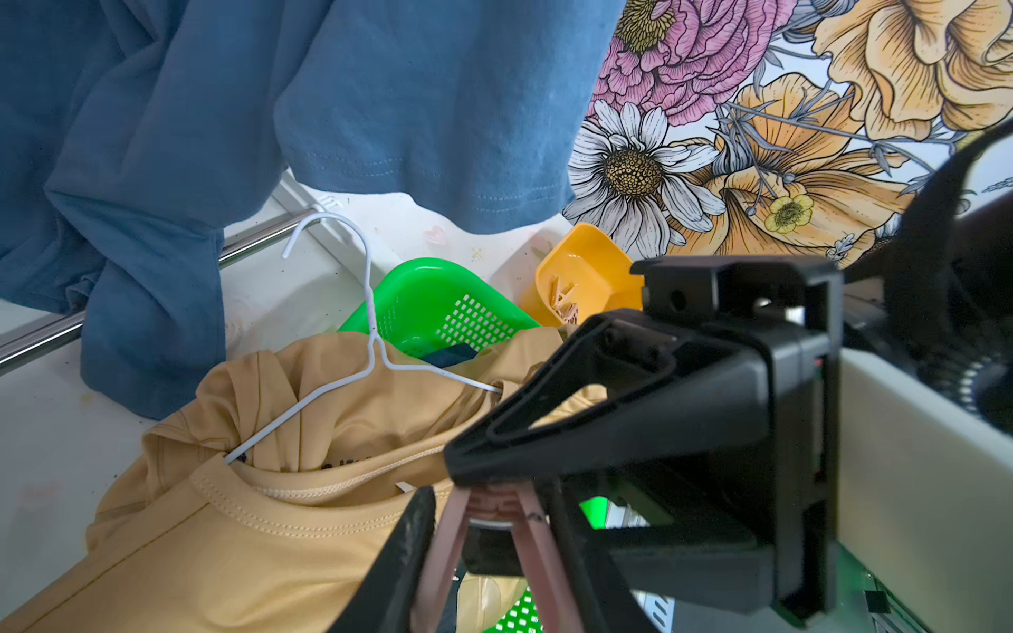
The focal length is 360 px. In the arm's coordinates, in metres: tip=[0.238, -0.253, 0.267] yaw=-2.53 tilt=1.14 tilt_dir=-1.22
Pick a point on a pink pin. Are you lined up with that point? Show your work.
Pink pin: pixel (446, 542)
Going straight down, the gripper lands at: (496, 507)
Offset right in the image ≈ -0.017 m
Offset up in the image ≈ -0.008 m
Image right, in the arm's axes = (cos(yaw), sin(yaw)) = (cos(-2.53), sin(-2.53)) = (-0.819, -0.574)
Image up, in the arm's axes = (-sin(yaw), cos(yaw)) = (0.574, -0.819)
Move = offset right × image right + offset up × image up = -0.017 × (-0.819, -0.574) + (-0.008) × (0.574, -0.819) = (0.009, 0.016) m
Target = tip + move = (0.238, -0.253) + (0.009, 0.016) = (0.247, -0.237) m
Distance to move = √(0.009² + 0.016²) = 0.018 m
Lined up (within 0.02 m)? 0.018 < 0.02, so yes
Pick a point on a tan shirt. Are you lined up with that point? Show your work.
Tan shirt: pixel (247, 521)
Going straight down, the gripper lands at: (496, 507)
Offset right in the image ≈ -0.063 m
Offset up in the image ≈ 0.006 m (measured parallel to the ground, though from here the point appears below the landing spot)
Image right, in the arm's axes = (cos(yaw), sin(yaw)) = (cos(-2.53), sin(-2.53)) = (-0.819, -0.574)
Image up, in the arm's axes = (-sin(yaw), cos(yaw)) = (0.574, -0.819)
Move = offset right × image right + offset up × image up = -0.063 × (-0.819, -0.574) + 0.006 × (0.574, -0.819) = (0.055, 0.031) m
Target = tip + move = (0.238, -0.253) + (0.055, 0.031) = (0.293, -0.222) m
Distance to move = √(0.055² + 0.031²) = 0.063 m
Lined up (within 0.02 m)? 0.063 ≥ 0.02, so no
